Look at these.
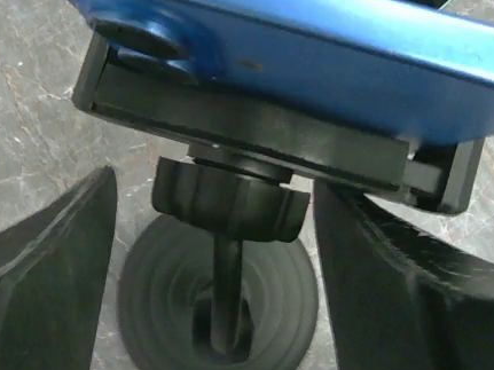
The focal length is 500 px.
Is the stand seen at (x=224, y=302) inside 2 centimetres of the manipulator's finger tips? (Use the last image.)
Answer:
nope
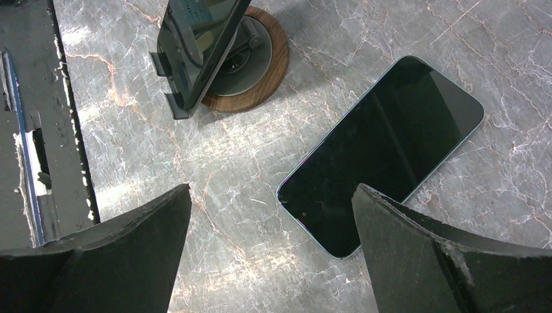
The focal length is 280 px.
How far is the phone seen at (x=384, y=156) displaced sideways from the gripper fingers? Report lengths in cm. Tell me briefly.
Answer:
7.9 centimetres right to line up with the phone seen at (x=384, y=156).
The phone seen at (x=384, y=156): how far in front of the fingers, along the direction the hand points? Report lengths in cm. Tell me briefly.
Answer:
About 4.4 centimetres along the axis.
